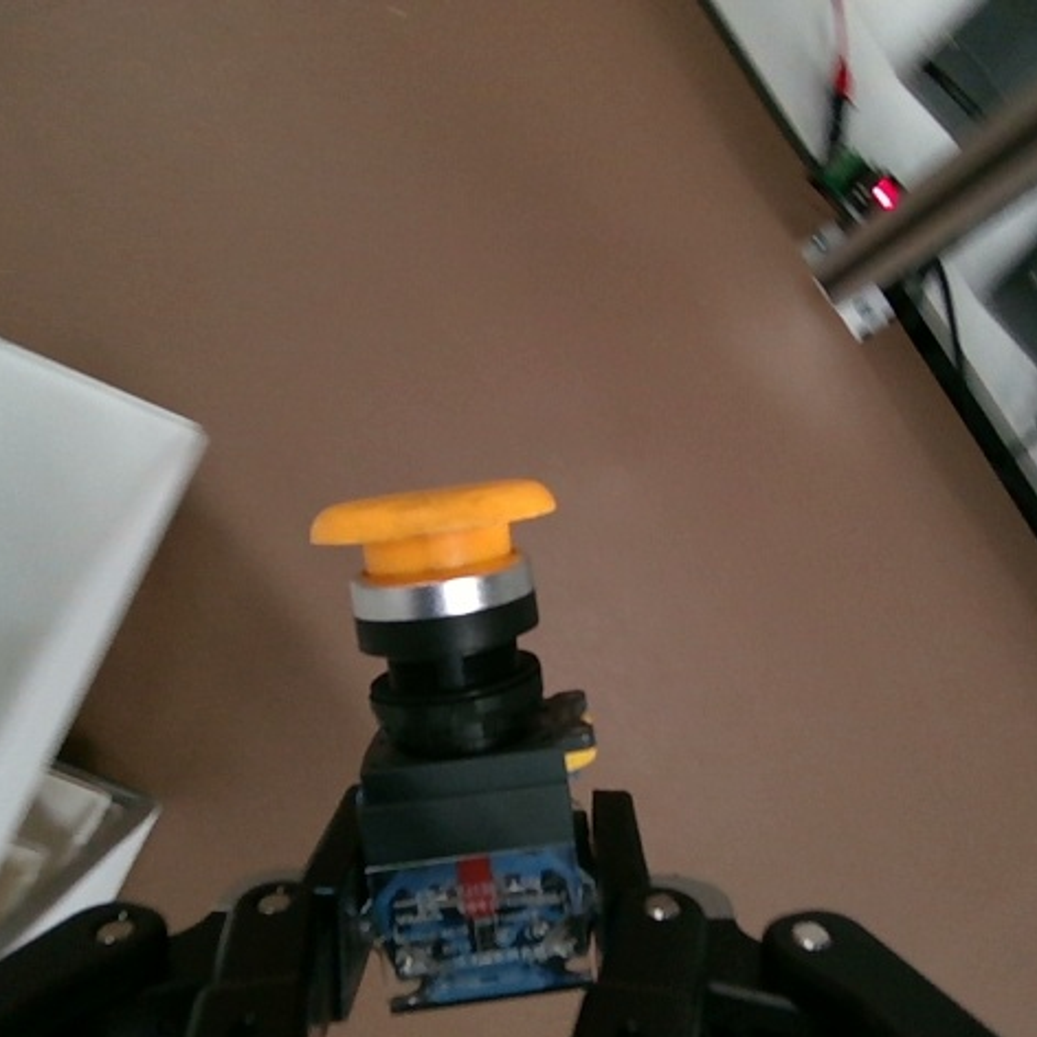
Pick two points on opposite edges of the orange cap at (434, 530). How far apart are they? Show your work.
True size ≈ 1.3 cm
Edges: (429, 489), (440, 579)
Size in pixels = √((440 − 429)² + (579 − 489)²) = 91 px
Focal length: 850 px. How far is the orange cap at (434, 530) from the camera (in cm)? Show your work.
Distance = focal length × true size / size in pixels = 850 × 1.3 / 91 = 12.1 cm
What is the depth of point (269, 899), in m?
0.118
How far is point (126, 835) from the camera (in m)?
0.471
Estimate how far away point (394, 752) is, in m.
0.133
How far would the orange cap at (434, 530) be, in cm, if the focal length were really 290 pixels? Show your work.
Distance = focal length × true size / size in pixels = 290 × 1.3 / 91 = 4.1 cm
